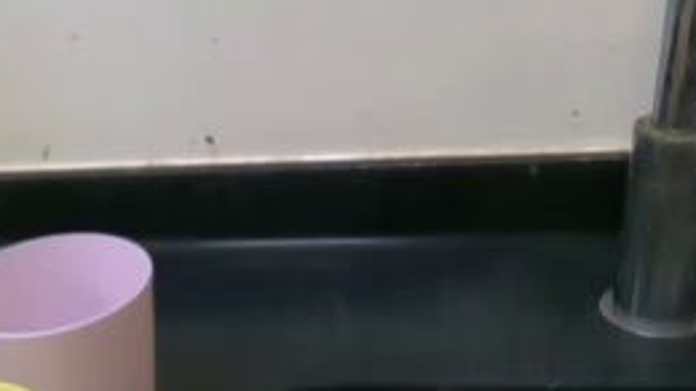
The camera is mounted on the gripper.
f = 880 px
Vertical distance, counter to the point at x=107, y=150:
0.05 m
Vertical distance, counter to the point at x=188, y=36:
0.11 m
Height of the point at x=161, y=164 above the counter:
0.04 m
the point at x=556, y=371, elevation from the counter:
0.00 m
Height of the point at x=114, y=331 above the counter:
0.07 m
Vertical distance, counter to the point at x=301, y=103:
0.08 m
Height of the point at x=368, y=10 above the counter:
0.12 m
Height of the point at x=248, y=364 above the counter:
0.00 m
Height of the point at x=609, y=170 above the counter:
0.04 m
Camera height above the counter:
0.24 m
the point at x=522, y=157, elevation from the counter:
0.04 m
